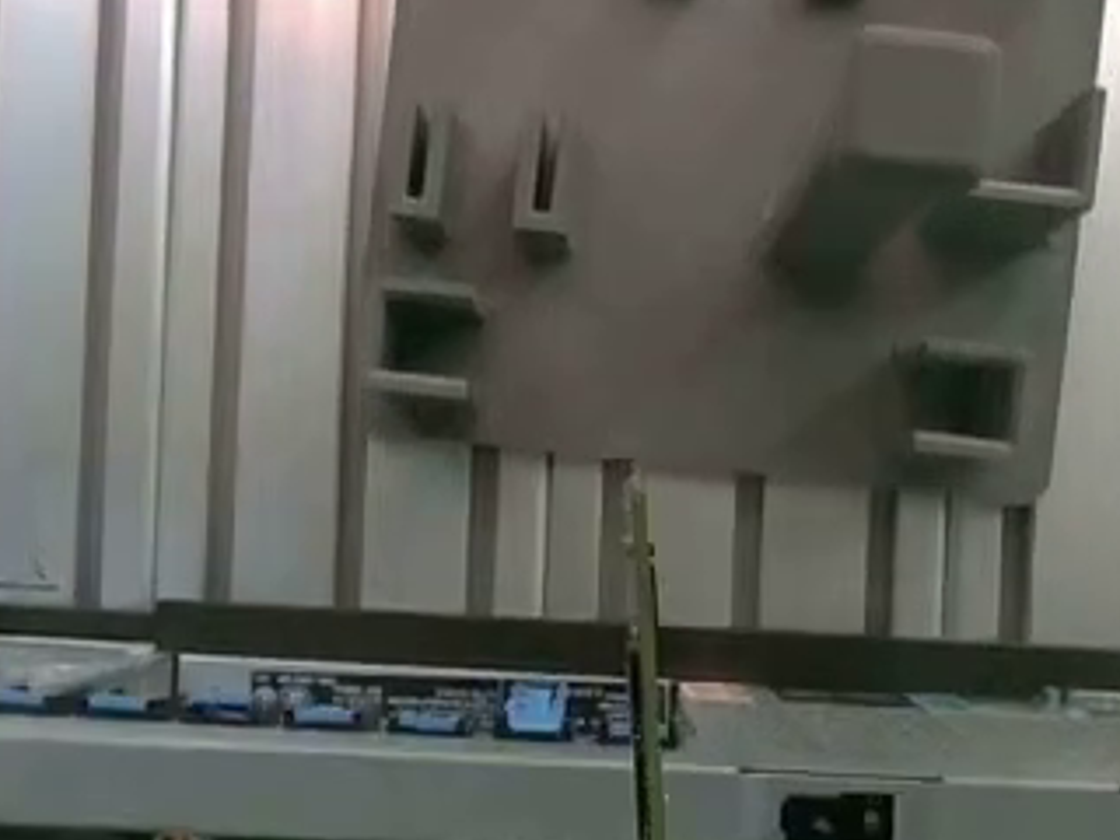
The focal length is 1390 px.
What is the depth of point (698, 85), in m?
0.406
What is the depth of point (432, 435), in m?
0.412
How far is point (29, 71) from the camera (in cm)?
41.8
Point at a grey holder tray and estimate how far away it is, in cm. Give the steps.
Location: (743, 113)
Edge pixels: (393, 52), (1099, 127)
Size in the image = √((1099 - 393)² + (127 - 52)²) = 710 px
Actual size ≈ 20.1 cm
Distance = focal length · actual size / size in the image = 1390 · 20.1 / 710 = 39.4 cm
